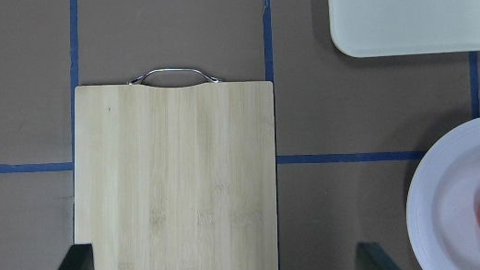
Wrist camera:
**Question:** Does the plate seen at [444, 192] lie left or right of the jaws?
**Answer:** right

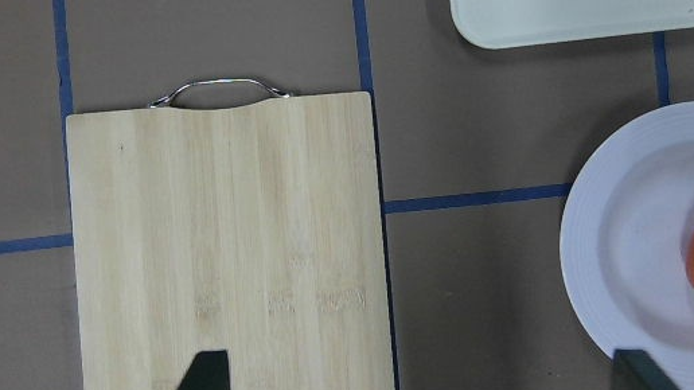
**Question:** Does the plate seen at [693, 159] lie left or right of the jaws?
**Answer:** right

